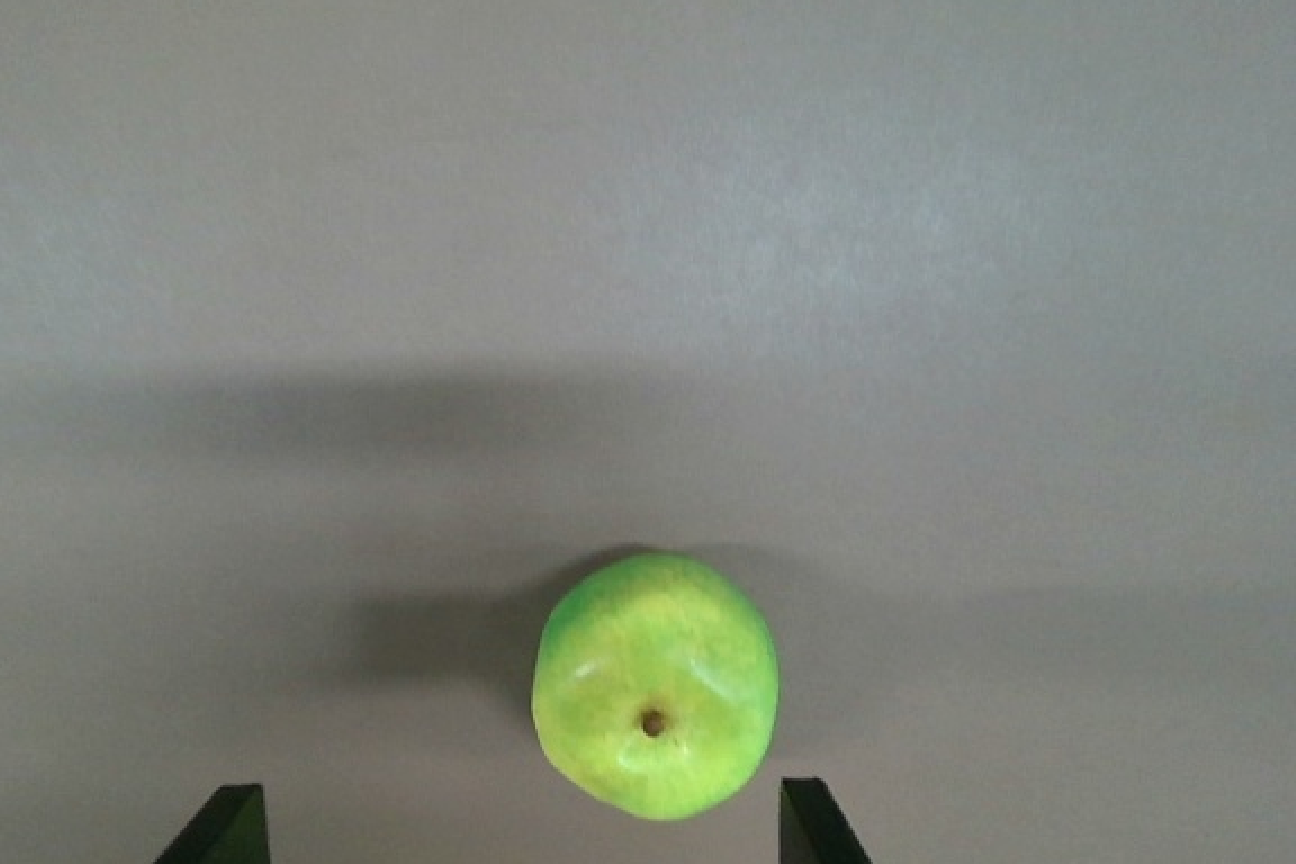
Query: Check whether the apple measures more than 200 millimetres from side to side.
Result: No.
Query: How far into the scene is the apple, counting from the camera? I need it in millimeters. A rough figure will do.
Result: About 251 millimetres.
